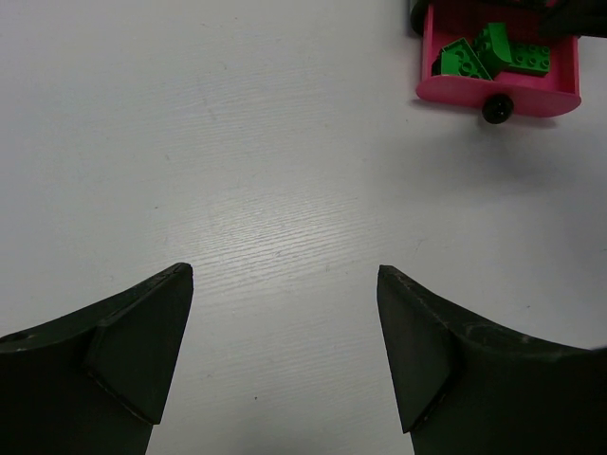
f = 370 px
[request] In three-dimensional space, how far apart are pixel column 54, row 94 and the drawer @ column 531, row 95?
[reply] roughly 491 mm
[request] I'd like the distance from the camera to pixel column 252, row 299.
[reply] roughly 341 mm
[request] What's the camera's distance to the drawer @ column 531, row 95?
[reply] roughly 388 mm
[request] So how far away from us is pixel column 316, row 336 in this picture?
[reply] roughly 339 mm
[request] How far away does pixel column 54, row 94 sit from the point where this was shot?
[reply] roughly 370 mm
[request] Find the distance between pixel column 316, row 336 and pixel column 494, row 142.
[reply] roughly 290 mm
